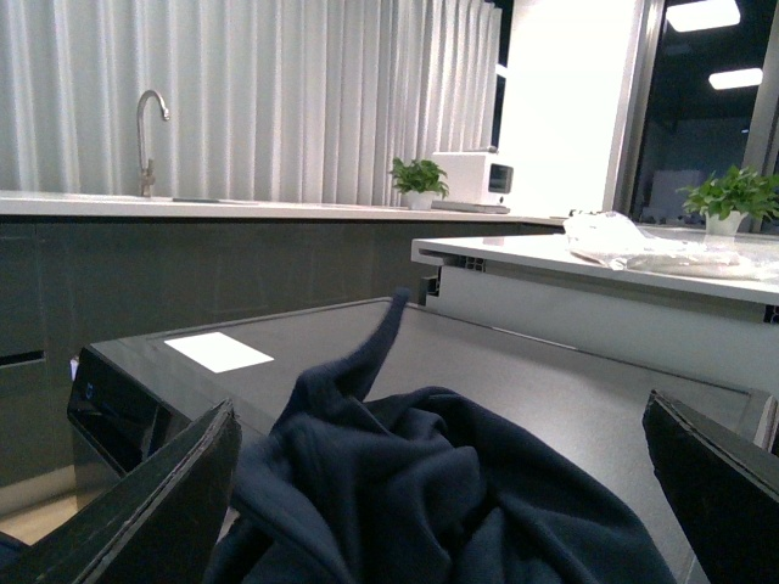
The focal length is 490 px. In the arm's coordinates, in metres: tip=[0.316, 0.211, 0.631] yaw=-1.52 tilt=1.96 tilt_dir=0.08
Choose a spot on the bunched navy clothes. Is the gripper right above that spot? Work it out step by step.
Bunched navy clothes: at (415, 486)
Where the gripper would land: below the image
Offset right in the image ≈ 0.009 m
Offset up in the image ≈ 0.101 m
Image right, in the arm's axes = (cos(yaw), sin(yaw)) = (cos(-1.52), sin(-1.52)) = (0.051, -0.999)
Image up, in the arm's axes = (-sin(yaw), cos(yaw)) = (0.999, 0.051)
Move = offset right × image right + offset up × image up = 0.009 × (0.051, -0.999) + 0.101 × (0.999, 0.051) = (0.101, -0.004) m
Goal = tip + move = (0.316, 0.211) + (0.101, -0.004) = (0.417, 0.207) m
Distance to move = √(0.101² + (-0.004)²) = 0.101 m
Lined up (within 0.02 m)? 0.101 ≥ 0.02, so no
